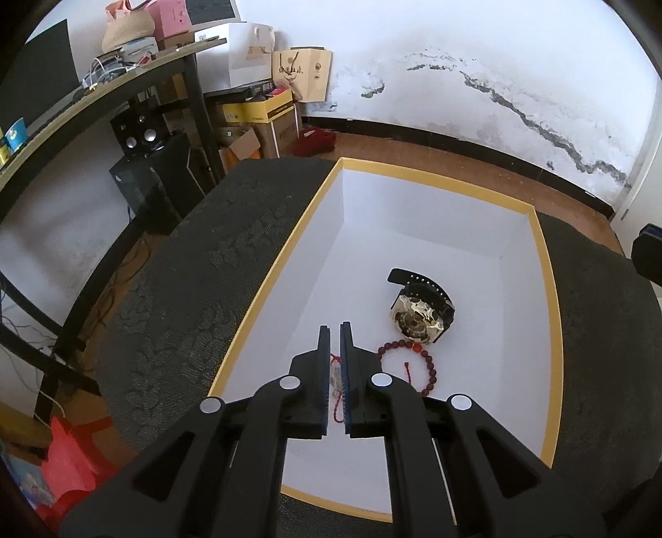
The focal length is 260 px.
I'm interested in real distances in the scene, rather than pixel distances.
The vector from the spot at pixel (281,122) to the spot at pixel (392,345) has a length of 127.1 centimetres.
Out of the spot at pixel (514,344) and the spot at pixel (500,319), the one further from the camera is the spot at pixel (500,319).
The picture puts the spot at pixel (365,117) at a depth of 138.7 centimetres.
